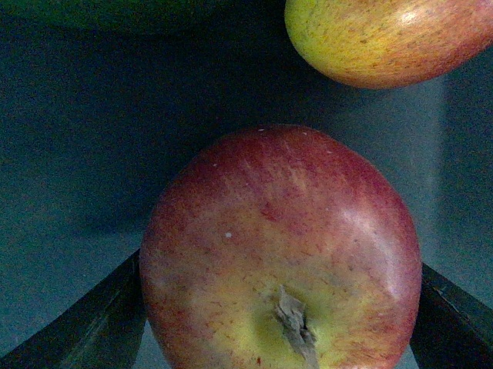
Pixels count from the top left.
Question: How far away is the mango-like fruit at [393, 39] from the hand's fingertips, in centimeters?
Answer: I estimate 7.1 cm.

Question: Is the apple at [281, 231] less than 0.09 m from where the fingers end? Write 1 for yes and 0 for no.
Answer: 1

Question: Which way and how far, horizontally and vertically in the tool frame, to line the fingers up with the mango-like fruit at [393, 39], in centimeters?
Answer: Shift 3.0 cm to the right and 6.4 cm up.

